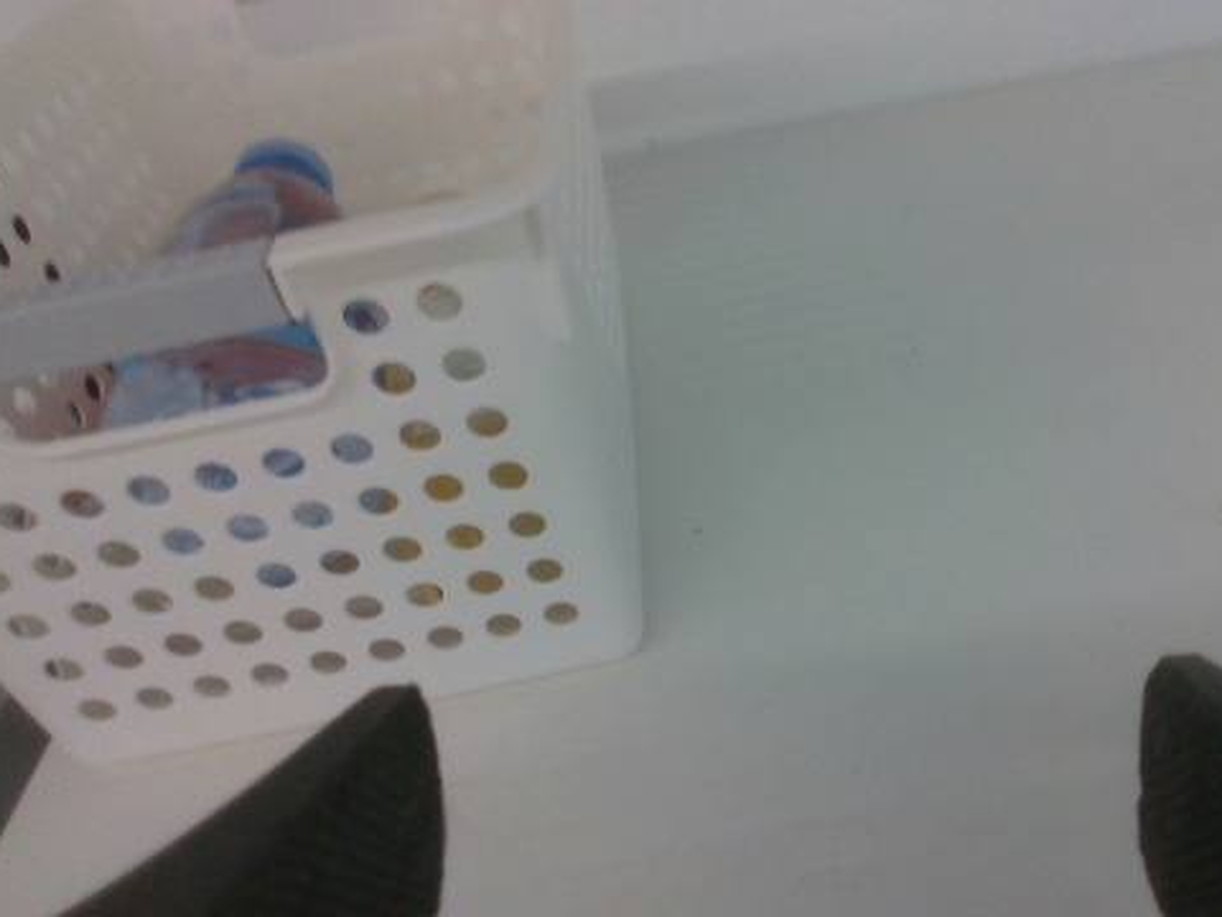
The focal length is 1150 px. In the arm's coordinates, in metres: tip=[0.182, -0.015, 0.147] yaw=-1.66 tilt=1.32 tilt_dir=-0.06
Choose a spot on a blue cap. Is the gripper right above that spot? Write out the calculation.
Blue cap: pixel (273, 154)
Going straight down, the gripper lands: below the image
Offset right in the image ≈ -0.197 m
Offset up in the image ≈ 0.353 m
Image right, in the arm's axes = (cos(yaw), sin(yaw)) = (cos(-1.66), sin(-1.66)) = (-0.089, -0.996)
Image up, in the arm's axes = (-sin(yaw), cos(yaw)) = (0.996, -0.089)
Move = offset right × image right + offset up × image up = -0.197 × (-0.089, -0.996) + 0.353 × (0.996, -0.089) = (0.369, 0.165) m
Target = tip + move = (0.182, -0.015) + (0.369, 0.165) = (0.551, 0.150) m
Distance to move = √(0.369² + 0.165²) = 0.404 m
Lined up (within 0.02 m)? 0.404 ≥ 0.02, so no
